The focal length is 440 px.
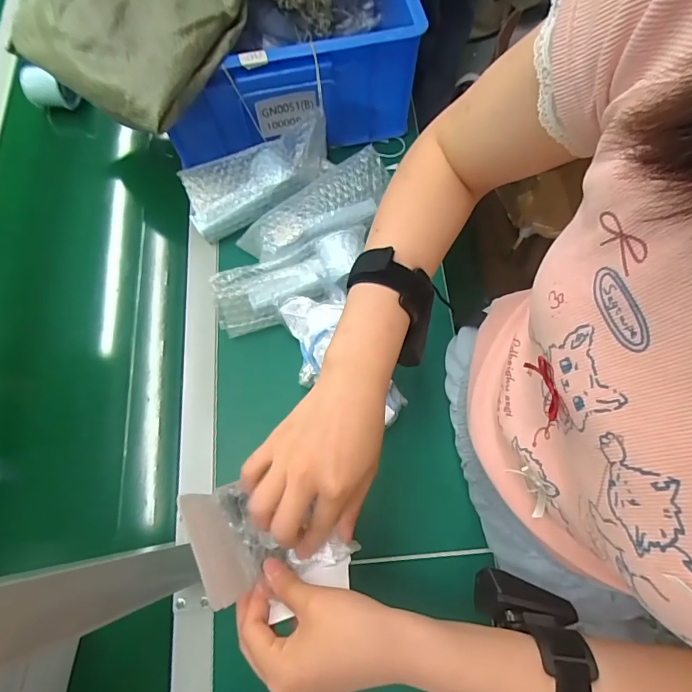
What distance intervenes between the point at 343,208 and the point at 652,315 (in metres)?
0.42

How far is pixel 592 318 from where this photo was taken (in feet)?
0.66

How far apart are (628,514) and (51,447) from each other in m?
1.03

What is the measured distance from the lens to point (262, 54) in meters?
0.49

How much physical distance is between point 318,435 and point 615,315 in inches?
7.06

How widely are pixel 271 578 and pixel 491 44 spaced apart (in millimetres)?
2177

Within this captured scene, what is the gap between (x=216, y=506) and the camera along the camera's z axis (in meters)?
0.31

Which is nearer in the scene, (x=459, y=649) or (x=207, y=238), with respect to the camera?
(x=459, y=649)

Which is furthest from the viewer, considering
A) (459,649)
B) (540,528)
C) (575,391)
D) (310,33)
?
(310,33)

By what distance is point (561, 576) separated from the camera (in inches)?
14.54

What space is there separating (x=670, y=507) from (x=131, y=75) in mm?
549

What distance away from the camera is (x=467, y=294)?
1.32m

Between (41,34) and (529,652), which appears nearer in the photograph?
(529,652)

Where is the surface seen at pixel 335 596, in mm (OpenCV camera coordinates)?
(-7, 158, 278)

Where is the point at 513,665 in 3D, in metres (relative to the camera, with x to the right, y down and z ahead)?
(0.100, 0.191, 0.264)

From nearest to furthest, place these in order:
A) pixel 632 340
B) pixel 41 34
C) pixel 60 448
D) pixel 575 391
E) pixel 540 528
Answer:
pixel 632 340, pixel 575 391, pixel 540 528, pixel 41 34, pixel 60 448

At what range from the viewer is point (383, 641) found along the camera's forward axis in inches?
10.20

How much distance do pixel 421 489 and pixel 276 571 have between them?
24.5 centimetres

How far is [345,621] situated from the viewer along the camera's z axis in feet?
0.87

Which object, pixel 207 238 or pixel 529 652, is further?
pixel 207 238

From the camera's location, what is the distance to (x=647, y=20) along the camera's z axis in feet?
0.52

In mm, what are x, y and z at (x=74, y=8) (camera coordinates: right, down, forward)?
(-271, -337, 441)

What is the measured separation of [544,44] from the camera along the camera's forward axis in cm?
21.5
